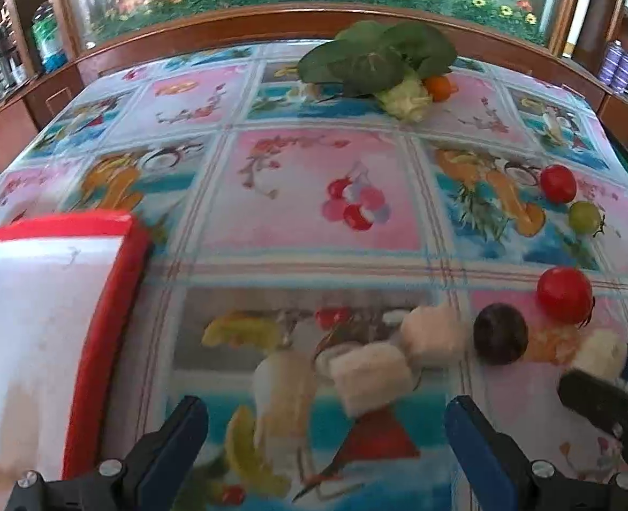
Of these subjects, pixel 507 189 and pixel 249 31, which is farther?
pixel 249 31

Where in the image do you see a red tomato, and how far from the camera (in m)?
(564,295), 0.131 m

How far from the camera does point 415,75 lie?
244 millimetres

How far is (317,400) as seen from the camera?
12.4cm

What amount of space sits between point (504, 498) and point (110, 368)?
152mm

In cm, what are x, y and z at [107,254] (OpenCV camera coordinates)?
(-12.2, -0.5, 16.8)

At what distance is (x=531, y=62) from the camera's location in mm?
864

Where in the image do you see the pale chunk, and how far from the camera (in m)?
[598,355], 0.101 m

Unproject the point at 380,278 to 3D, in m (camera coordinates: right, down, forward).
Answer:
(0.033, 0.011, 0.160)

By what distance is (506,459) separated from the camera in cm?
6.3

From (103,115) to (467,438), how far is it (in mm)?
437

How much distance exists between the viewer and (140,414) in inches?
4.64

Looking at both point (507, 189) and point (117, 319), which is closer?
point (117, 319)

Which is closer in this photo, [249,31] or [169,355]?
[169,355]

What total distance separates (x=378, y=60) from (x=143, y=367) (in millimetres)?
270

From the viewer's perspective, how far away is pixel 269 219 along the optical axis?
18.6 cm

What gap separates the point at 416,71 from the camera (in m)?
0.256

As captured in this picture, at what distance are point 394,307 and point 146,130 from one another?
27.1 cm

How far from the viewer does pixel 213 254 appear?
17.1 cm

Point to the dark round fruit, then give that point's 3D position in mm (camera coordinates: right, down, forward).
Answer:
[500, 334], at (78, 31, 120)

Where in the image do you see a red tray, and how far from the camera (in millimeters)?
(89, 369), 101 millimeters
